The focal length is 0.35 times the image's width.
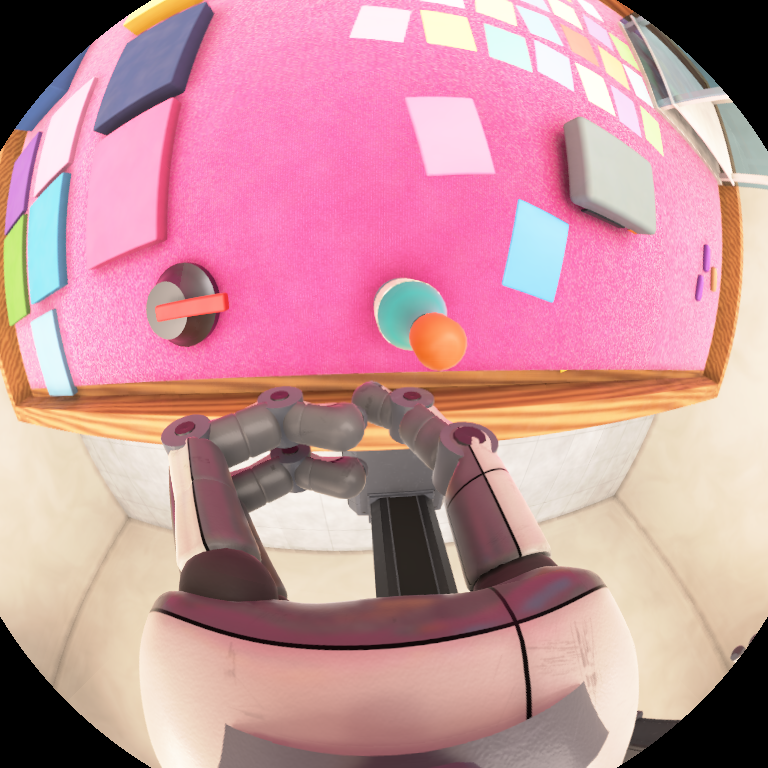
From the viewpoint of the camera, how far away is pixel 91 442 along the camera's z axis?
1177 mm

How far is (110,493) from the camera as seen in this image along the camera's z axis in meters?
1.375

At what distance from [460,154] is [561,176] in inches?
6.01

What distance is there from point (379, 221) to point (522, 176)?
0.646 feet

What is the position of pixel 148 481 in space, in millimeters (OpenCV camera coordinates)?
(-1702, 704, 1340)

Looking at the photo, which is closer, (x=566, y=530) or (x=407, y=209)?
(x=407, y=209)

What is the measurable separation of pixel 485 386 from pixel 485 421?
0.222 feet

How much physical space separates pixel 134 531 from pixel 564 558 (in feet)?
11.862

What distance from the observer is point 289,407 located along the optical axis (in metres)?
0.082

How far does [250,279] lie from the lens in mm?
270

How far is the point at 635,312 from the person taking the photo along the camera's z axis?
1.048ft

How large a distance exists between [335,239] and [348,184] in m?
0.066

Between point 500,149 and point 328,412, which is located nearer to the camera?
point 328,412

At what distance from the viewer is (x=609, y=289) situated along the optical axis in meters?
0.302

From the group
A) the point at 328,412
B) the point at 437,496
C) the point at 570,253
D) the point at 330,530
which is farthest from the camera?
the point at 330,530

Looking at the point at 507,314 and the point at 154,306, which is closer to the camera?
the point at 154,306

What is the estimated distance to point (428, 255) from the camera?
0.910ft

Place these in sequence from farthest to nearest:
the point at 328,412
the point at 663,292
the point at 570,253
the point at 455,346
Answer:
1. the point at 663,292
2. the point at 570,253
3. the point at 455,346
4. the point at 328,412

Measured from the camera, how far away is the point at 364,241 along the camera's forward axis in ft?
0.873

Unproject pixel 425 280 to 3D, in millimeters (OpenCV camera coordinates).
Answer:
(47, -117, 289)

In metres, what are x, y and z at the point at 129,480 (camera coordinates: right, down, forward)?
(-1.970, 0.747, 1.336)

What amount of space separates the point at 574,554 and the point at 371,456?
1912mm

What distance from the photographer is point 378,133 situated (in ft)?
0.692
